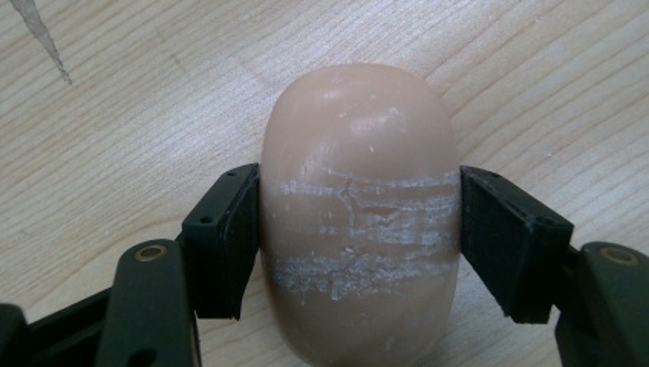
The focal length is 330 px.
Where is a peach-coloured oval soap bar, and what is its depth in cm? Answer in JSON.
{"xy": [358, 182], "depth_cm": 7.4}
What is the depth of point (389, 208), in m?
0.07
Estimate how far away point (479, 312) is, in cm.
11.5
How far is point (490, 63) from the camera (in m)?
0.10
